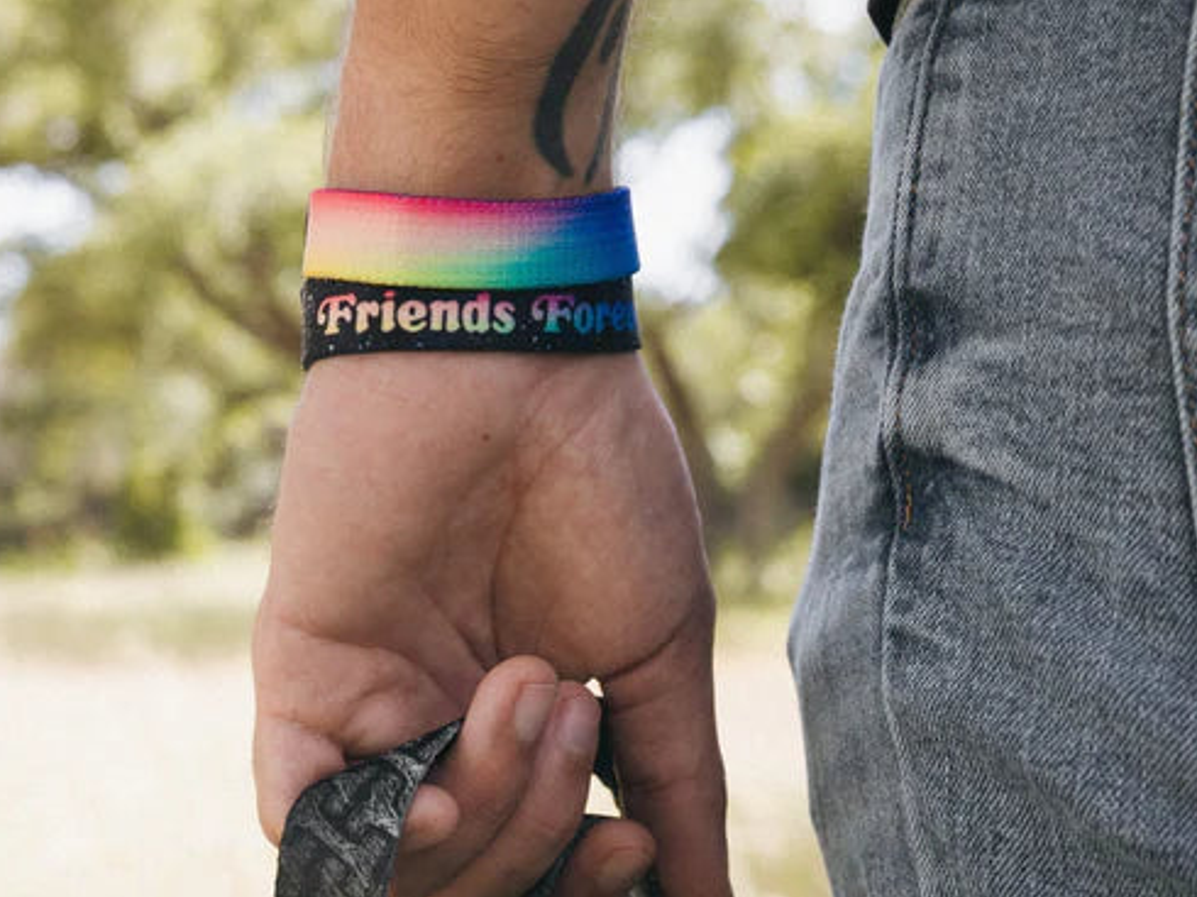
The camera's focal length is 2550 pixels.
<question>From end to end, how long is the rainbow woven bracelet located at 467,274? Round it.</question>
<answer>About 3 inches</answer>
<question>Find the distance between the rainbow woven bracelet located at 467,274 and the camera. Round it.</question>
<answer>About 20 inches</answer>
